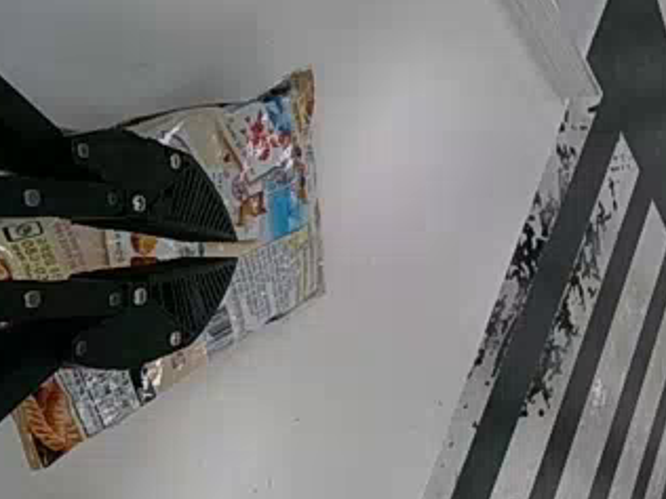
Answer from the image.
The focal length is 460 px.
- please estimate depth for the surface at (319, 74)
- roughly 0.353 m
- Could you estimate how far the surface at (317, 49) is from the camera?
- roughly 0.350 m
- Does the surface at (612, 169) or the surface at (513, 51) sit farther from the camera?
- the surface at (612, 169)
- the depth at the surface at (544, 430)?
- roughly 2.289 m
- From the surface at (376, 74), how far is the surface at (544, 430)?
- roughly 2.441 m
- Camera-to-surface at (327, 163) range?
- roughly 0.368 m
